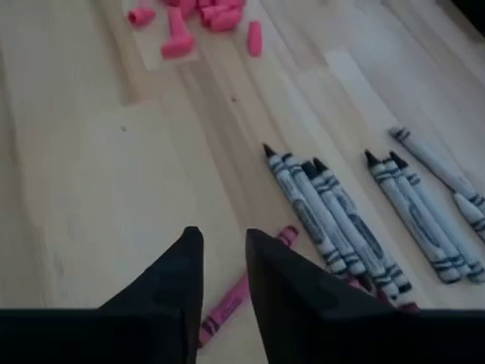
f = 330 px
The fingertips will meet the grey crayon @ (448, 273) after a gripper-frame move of 133 millimeters right, 59 millimeters down and 62 millimeters forward.
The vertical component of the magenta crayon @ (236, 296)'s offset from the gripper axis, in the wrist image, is 63 millimeters down.
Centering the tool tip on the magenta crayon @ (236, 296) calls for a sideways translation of 11 millimeters right.
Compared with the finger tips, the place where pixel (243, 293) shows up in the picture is lower.
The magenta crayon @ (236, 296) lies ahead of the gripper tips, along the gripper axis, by 48 millimeters.
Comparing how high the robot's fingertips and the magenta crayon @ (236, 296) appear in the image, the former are higher.
